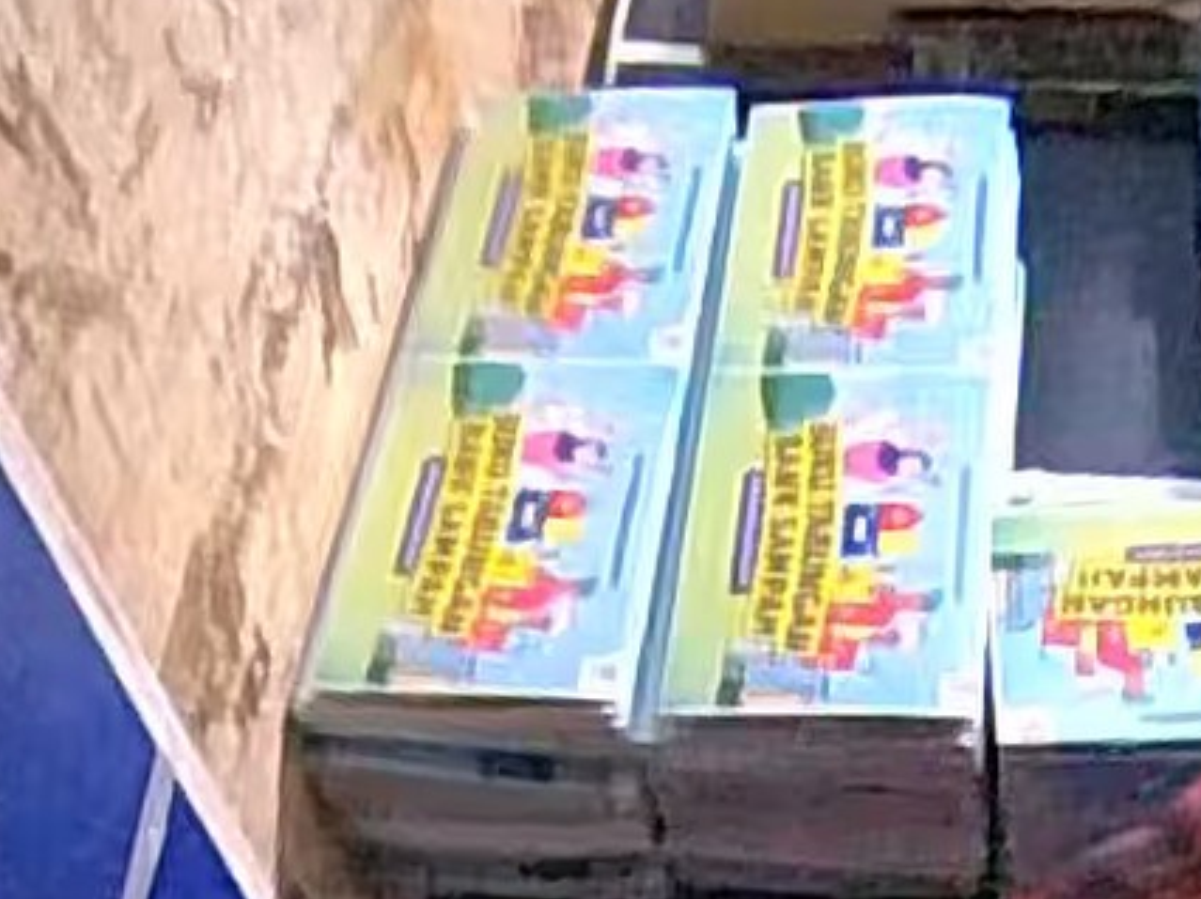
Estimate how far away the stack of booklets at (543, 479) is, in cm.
78.5
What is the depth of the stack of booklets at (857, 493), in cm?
77.3
